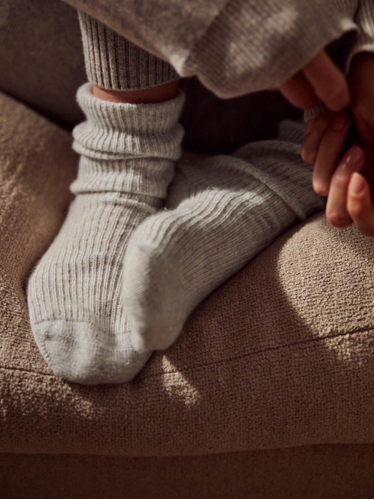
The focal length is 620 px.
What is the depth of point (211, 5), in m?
0.387
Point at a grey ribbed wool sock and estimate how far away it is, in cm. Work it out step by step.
Position in the image: (102, 238)
Opposite edges: (67, 378), (134, 106)
Span in pixels = sqrt((134 - 67)^2 + (378 - 106)^2) = 280 px
Physical span: about 23.0 cm
Distance from the camera = focal length * physical span / span in pixels = 620 * 23.0 / 280 = 50.9 cm
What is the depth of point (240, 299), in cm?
48.3
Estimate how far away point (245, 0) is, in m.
0.386
